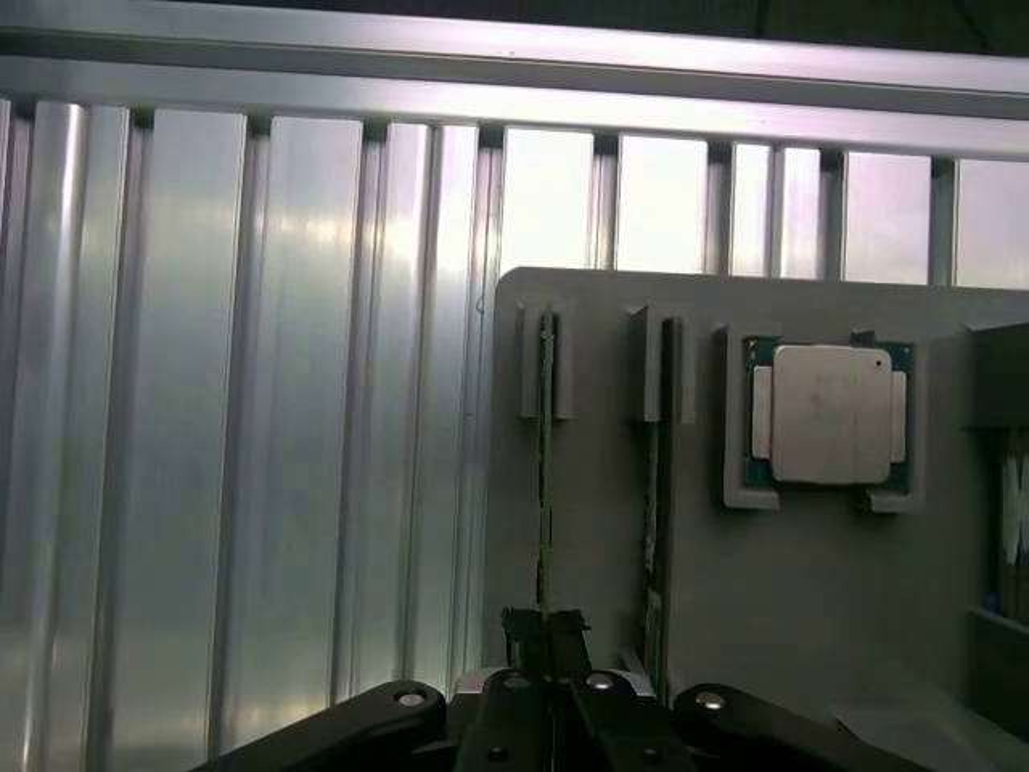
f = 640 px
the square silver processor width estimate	4 cm.
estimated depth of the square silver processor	20 cm.
